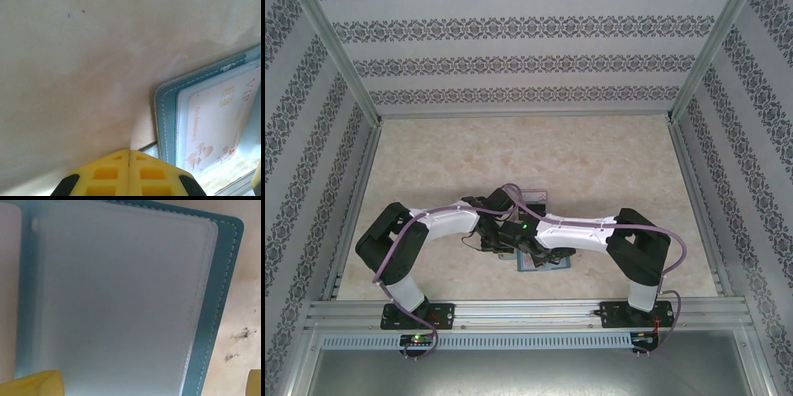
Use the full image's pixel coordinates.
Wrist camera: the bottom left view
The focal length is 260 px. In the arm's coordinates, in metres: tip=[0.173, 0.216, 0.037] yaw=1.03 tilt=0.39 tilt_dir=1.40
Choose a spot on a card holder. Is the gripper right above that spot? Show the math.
Card holder: pixel (226, 289)
Spot straight below the gripper: (147, 369)
Offset right in the image ≈ 0.053 m
Offset up in the image ≈ 0.019 m
Image right, in the arm's axes = (cos(yaw), sin(yaw)) = (cos(1.03), sin(1.03)) = (0.515, 0.857)
Image up, in the arm's axes = (-sin(yaw), cos(yaw)) = (-0.857, 0.515)
Move = offset right * image right + offset up * image up = 0.053 * (0.515, 0.857) + 0.019 * (-0.857, 0.515) = (0.011, 0.055) m
Target = tip + move = (0.173, 0.216) + (0.011, 0.055) = (0.184, 0.271) m
Length of the move = sqrt(0.011^2 + 0.055^2) = 0.056 m
Lined up (within 0.02 m)? 0.056 >= 0.02, so no
